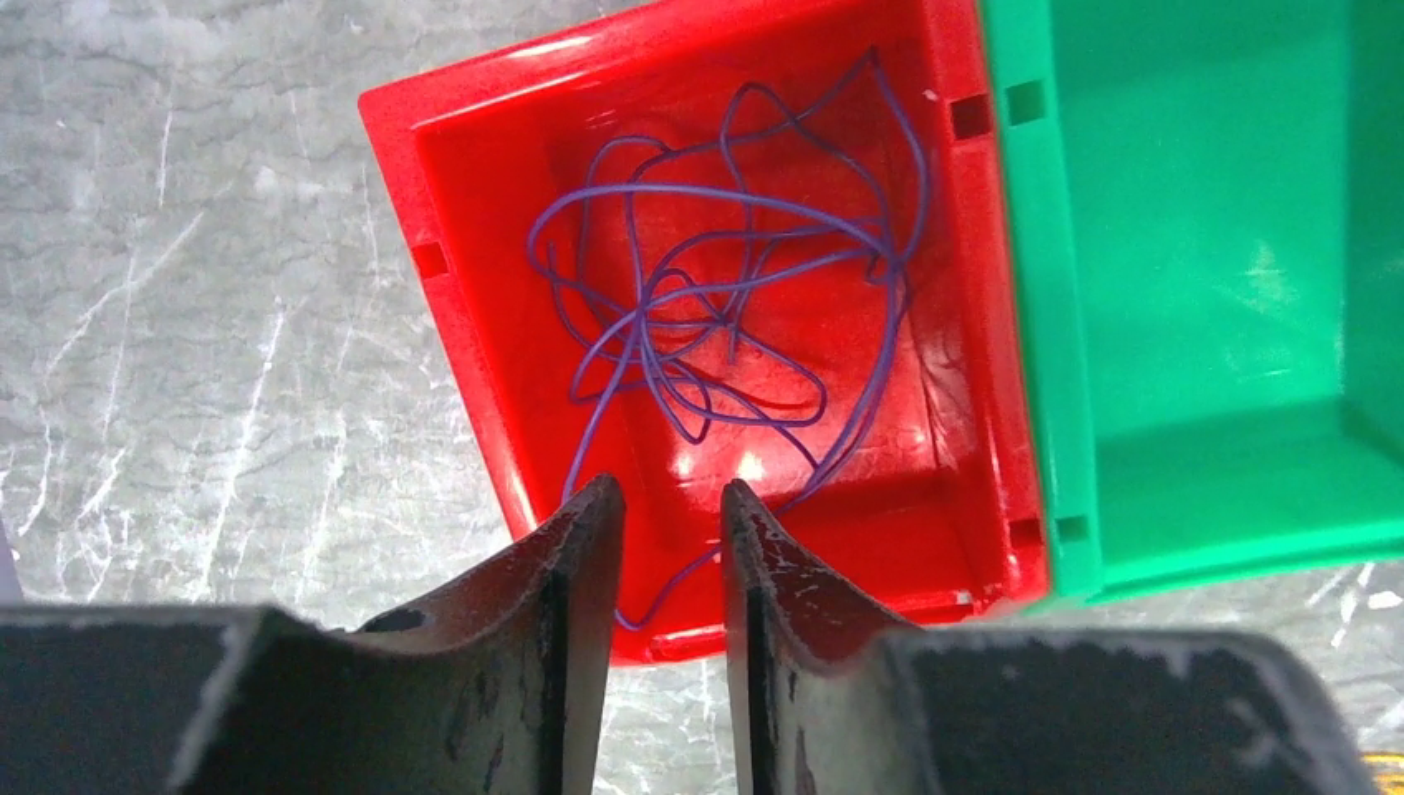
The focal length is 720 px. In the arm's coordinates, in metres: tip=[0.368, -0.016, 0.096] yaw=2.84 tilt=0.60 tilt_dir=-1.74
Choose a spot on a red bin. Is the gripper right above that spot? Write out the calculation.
Red bin: pixel (447, 300)
Spot straight below the gripper: (707, 378)
Offset right in the image: about -0.050 m
Offset up in the image: about 0.037 m
Image right, in the arm's axes = (cos(yaw), sin(yaw)) = (cos(2.84), sin(2.84)) = (-0.955, 0.297)
Image up, in the arm's axes = (-sin(yaw), cos(yaw)) = (-0.297, -0.955)
Move = offset right * image right + offset up * image up = -0.050 * (-0.955, 0.297) + 0.037 * (-0.297, -0.955) = (0.037, -0.050) m
Target = tip + move = (0.368, -0.016) + (0.037, -0.050) = (0.405, -0.066) m
Length of the move = sqrt(0.037^2 + (-0.050)^2) = 0.062 m
Lined up (within 0.02 m)? 0.062 >= 0.02, so no
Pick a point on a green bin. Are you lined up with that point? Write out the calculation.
Green bin: pixel (1192, 249)
Spot straight below the gripper: (707, 378)
Offset right in the image: about 0.141 m
Offset up in the image: about 0.044 m
Image right, in the arm's axes = (cos(yaw), sin(yaw)) = (cos(2.84), sin(2.84)) = (-0.955, 0.297)
Image up, in the arm's axes = (-sin(yaw), cos(yaw)) = (-0.297, -0.955)
Move = offset right * image right + offset up * image up = 0.141 * (-0.955, 0.297) + 0.044 * (-0.297, -0.955) = (-0.148, 0.000) m
Target = tip + move = (0.368, -0.016) + (-0.148, 0.000) = (0.220, -0.016) m
Length of the move = sqrt((-0.148)^2 + 0.000^2) = 0.148 m
Lined up (within 0.02 m)? 0.148 >= 0.02, so no
